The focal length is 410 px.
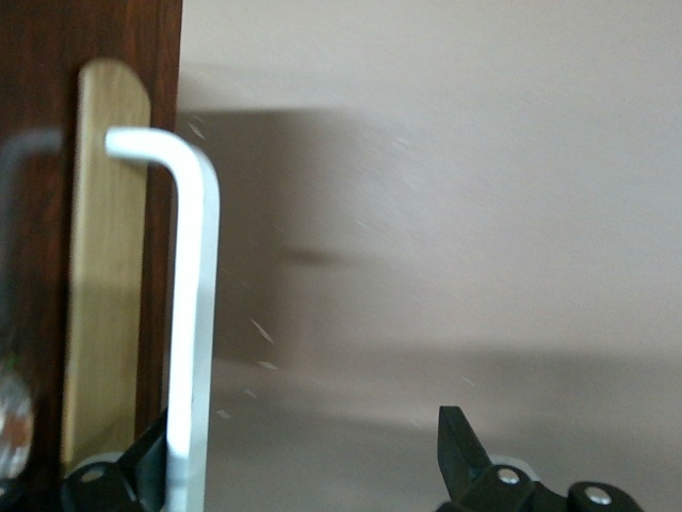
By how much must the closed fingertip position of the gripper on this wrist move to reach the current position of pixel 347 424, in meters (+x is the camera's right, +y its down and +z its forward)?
(0.013, 0.044, 0.104)

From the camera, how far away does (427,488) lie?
25.8 cm

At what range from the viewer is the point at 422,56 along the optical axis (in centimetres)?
25.6

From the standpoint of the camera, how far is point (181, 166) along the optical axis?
0.383ft

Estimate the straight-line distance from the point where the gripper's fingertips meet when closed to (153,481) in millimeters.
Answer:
64

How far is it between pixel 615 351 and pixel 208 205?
23.7cm

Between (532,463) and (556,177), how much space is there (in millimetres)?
171

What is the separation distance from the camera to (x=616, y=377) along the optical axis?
0.772 feet

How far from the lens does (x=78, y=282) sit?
12.4 centimetres

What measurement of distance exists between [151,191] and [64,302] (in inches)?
1.90

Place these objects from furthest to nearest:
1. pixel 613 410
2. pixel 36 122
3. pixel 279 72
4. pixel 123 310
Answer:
pixel 279 72 > pixel 613 410 > pixel 123 310 > pixel 36 122

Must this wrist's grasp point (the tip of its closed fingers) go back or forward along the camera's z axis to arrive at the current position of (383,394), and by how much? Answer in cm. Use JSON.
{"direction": "forward", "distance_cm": 9.9}

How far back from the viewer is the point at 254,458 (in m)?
0.282

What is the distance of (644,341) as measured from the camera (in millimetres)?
232

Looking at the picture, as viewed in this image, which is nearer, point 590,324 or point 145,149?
point 145,149

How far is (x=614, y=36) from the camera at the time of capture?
23.4 cm

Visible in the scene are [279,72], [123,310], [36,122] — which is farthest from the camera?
[279,72]

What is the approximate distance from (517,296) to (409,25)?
0.591 ft

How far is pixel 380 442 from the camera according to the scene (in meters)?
0.264

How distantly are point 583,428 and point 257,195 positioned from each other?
0.247 meters

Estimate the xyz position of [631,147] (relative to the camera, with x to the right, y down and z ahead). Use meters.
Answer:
(0.163, -0.064, 0.232)

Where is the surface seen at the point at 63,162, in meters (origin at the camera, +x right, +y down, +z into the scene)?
(-0.082, -0.028, 0.119)

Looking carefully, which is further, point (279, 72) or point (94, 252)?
point (279, 72)

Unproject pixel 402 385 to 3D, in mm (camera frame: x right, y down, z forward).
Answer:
(37, 79, 261)

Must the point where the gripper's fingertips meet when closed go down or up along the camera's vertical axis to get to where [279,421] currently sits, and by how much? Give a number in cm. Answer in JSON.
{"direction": "down", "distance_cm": 4.7}

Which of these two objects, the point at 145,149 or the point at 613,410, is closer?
the point at 145,149

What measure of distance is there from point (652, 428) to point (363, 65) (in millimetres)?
275
